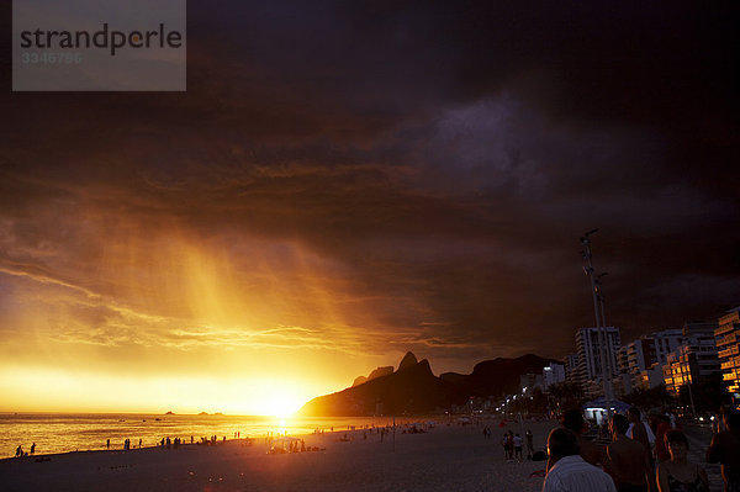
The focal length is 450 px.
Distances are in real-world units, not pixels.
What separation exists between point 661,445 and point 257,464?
2962cm

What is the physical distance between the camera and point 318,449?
45.2 meters

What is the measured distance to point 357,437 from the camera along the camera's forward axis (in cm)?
6912

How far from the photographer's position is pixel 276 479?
77.0 ft

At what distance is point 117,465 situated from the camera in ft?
111

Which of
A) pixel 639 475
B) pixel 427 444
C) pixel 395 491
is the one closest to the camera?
pixel 639 475

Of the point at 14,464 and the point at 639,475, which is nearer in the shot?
the point at 639,475

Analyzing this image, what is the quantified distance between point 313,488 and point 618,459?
668 inches

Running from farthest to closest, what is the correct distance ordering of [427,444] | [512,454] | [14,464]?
[427,444] → [14,464] → [512,454]

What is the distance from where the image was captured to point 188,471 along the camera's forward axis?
93.4 ft

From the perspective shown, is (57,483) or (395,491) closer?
(395,491)

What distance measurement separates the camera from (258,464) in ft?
104

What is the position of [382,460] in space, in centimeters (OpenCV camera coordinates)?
(92, 1529, 3206)

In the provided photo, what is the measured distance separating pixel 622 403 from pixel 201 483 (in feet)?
72.7

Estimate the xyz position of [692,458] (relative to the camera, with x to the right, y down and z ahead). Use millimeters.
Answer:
(14142, 9302, 19734)

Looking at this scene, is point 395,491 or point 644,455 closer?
point 644,455

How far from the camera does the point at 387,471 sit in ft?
81.6

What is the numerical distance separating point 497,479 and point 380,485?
16.5ft

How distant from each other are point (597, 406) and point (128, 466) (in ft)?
108

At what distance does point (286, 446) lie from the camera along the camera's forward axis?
4906cm

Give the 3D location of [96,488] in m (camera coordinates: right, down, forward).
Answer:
(-13.42, 11.94, 22.11)

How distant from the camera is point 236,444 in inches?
2152

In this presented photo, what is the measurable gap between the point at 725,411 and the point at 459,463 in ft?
78.2
